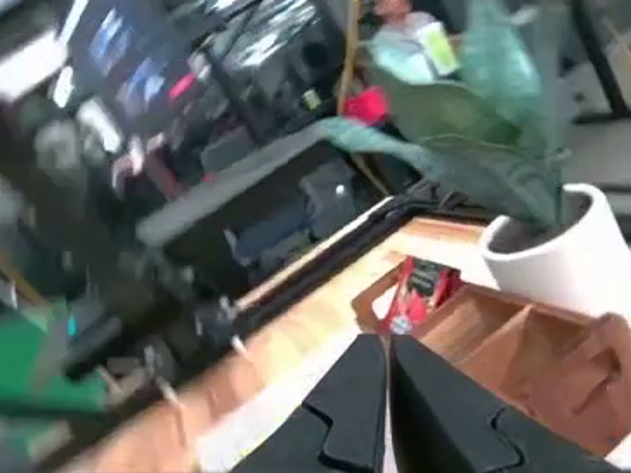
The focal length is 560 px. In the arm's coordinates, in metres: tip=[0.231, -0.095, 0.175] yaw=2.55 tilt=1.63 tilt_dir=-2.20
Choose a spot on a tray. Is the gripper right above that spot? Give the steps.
Tray: pixel (520, 336)
Where the gripper would land: below the picture
Offset right in the picture ≈ 0.033 m
Offset up in the picture ≈ 0.234 m
Picture right, in the arm's axes = (cos(yaw), sin(yaw)) = (cos(2.55), sin(2.55)) = (-0.830, 0.558)
Picture up, in the arm's axes = (-sin(yaw), cos(yaw)) = (-0.558, -0.830)
Move = offset right * picture right + offset up * picture up = 0.033 * (-0.830, 0.558) + 0.234 * (-0.558, -0.830) = (-0.158, -0.176) m
Goal = tip + move = (0.231, -0.095) + (-0.158, -0.176) = (0.073, -0.271) m
Distance to move = sqrt((-0.158)^2 + (-0.176)^2) = 0.237 m
Lined up (within 0.02 m)? 0.237 >= 0.02, so no
